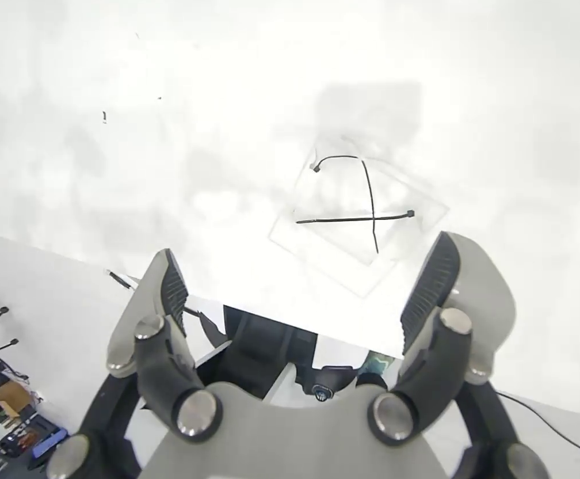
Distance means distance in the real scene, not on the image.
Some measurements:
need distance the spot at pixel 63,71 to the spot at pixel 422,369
As the crow flies, the spot at pixel 63,71 to the spot at pixel 422,369 is 14.7 inches.
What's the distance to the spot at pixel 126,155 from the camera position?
Measured from the camera, the spot at pixel 126,155 is 10.9 inches away.
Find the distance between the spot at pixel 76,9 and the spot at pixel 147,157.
Measured point to point, the spot at pixel 76,9 and the spot at pixel 147,157 are 5.0 inches apart.
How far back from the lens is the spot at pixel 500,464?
Relative to the camera, the spot at pixel 500,464 sits at a depth of 2.3 inches.
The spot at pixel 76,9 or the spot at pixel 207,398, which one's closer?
When the spot at pixel 207,398 and the spot at pixel 76,9 are compared by distance to the camera, the closer is the spot at pixel 207,398.
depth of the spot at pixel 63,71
The depth of the spot at pixel 63,71 is 10.0 inches.
